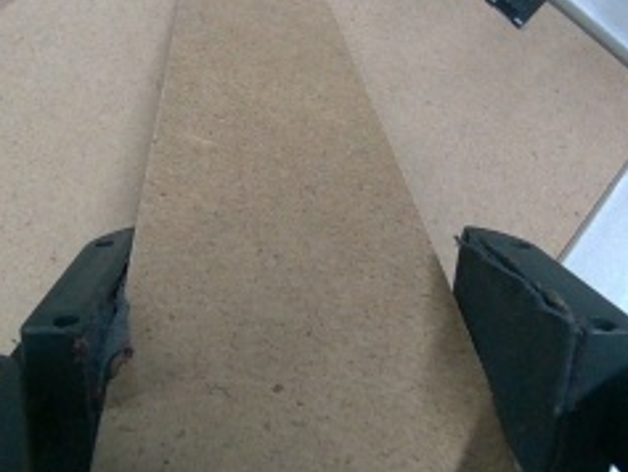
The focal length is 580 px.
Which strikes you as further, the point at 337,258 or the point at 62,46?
the point at 62,46

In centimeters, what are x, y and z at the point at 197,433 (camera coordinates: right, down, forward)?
(-1.4, 2.3, 6.6)

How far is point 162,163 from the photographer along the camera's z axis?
0.10 metres

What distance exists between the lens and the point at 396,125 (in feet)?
0.55

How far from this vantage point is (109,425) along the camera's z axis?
0.07 meters

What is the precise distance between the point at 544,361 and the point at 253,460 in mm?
38

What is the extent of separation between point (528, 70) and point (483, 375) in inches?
6.31

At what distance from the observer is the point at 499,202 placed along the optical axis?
0.17 metres

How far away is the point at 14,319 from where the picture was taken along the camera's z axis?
0.11 m

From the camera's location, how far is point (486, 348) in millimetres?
86

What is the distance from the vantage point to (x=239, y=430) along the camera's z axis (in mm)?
67

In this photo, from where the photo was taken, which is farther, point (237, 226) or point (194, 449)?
point (237, 226)

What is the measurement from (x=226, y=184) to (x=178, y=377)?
3.6 cm

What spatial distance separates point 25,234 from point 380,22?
122 mm

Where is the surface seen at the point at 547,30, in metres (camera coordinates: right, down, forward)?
(0.085, -0.076, 0.225)

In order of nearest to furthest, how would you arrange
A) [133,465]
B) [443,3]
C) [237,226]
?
[133,465] < [237,226] < [443,3]

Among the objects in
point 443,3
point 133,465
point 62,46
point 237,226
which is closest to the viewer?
point 133,465

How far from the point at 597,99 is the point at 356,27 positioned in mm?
96

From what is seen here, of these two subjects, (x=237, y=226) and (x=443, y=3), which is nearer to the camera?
(x=237, y=226)

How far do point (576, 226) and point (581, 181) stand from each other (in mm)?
17

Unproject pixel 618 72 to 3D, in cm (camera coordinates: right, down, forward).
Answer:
(10.9, -5.9, 22.2)

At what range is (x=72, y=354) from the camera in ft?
0.22

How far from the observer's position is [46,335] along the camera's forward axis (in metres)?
0.07
